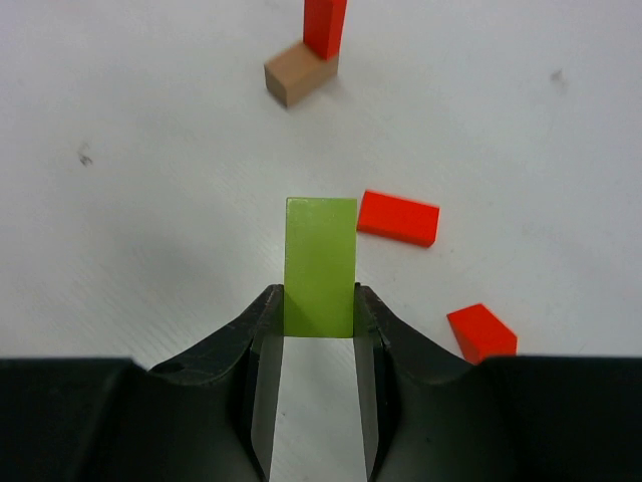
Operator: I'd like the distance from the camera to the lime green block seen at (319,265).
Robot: 0.140 m.
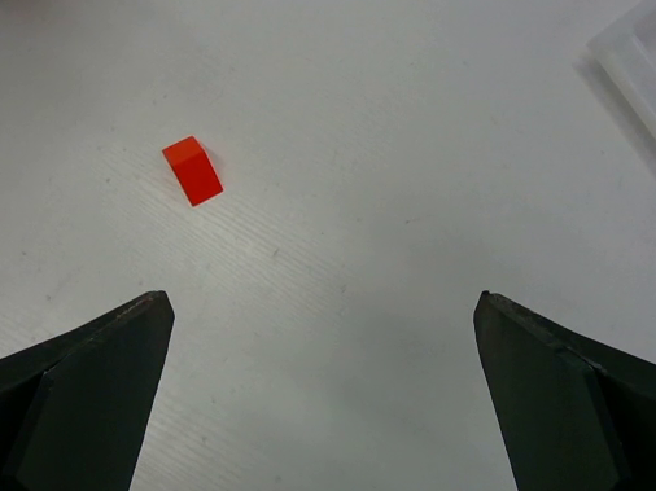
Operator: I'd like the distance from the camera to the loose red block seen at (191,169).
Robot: 0.343 m.
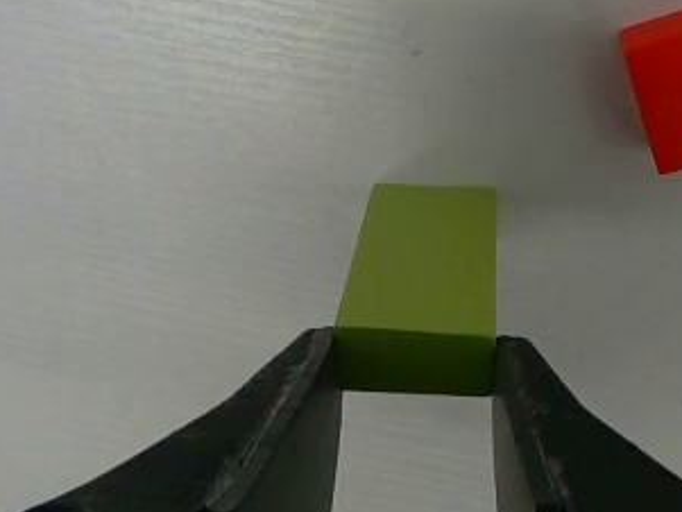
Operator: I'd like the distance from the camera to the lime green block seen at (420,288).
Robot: 0.147 m.
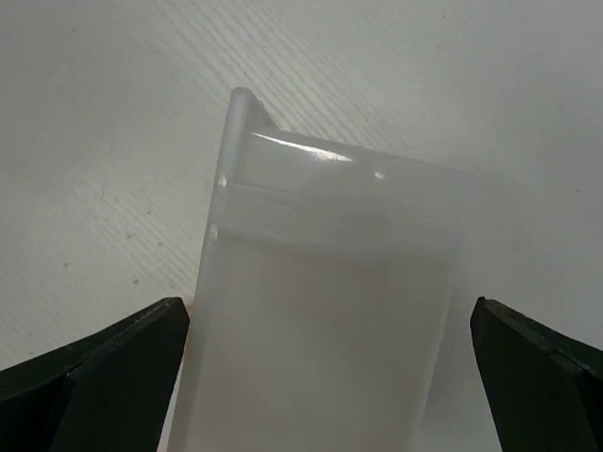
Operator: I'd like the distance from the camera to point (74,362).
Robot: 0.093 m.
